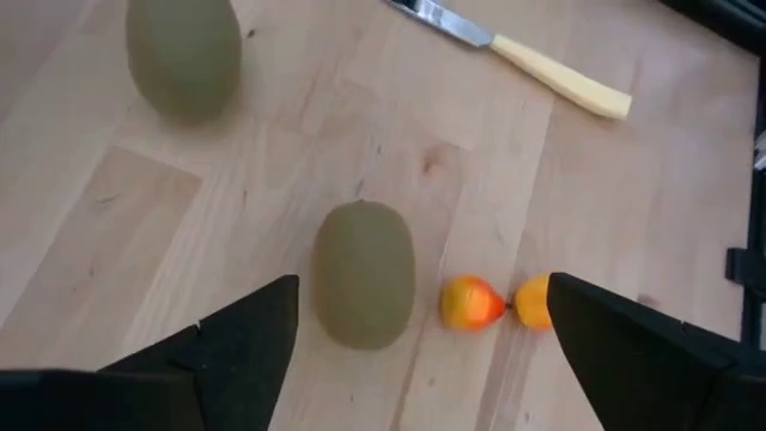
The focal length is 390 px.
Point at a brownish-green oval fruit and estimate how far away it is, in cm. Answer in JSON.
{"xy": [363, 247], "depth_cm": 17.3}
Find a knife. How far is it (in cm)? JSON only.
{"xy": [605, 101], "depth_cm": 26.9}
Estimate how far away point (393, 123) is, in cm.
23.7
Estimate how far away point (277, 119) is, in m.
0.22
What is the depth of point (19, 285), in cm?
17.5
